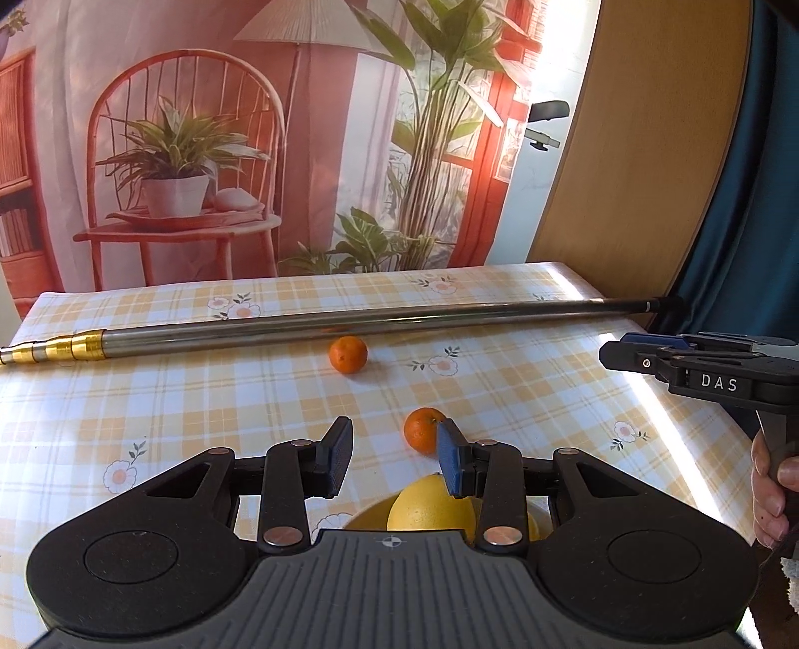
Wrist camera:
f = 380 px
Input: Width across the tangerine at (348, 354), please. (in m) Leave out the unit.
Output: 0.036
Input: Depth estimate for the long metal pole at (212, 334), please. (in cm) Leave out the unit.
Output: 33.4
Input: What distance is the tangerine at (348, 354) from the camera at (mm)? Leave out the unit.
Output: 339
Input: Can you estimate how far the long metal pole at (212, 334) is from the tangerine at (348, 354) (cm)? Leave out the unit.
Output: 13.6
